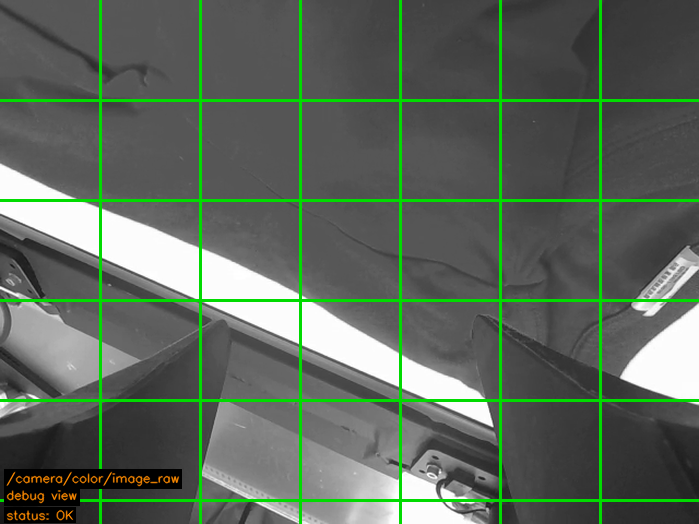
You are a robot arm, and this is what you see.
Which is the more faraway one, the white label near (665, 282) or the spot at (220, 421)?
spot at (220, 421)
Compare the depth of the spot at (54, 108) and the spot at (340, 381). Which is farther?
spot at (340, 381)
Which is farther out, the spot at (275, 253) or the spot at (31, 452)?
spot at (275, 253)
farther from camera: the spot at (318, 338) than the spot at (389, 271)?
yep
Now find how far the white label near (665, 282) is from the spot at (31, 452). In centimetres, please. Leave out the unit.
20.0
